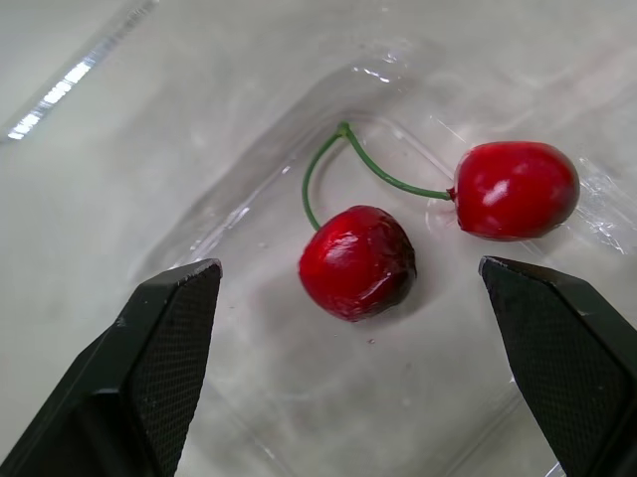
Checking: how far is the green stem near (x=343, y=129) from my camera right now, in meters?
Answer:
Approximately 0.13 m.
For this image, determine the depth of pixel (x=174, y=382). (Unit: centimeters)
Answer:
Somewhere near 7 cm.
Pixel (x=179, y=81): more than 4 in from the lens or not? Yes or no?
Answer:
Yes.
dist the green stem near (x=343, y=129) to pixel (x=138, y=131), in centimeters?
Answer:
roughly 7 cm
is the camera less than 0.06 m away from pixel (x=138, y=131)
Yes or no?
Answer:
No.
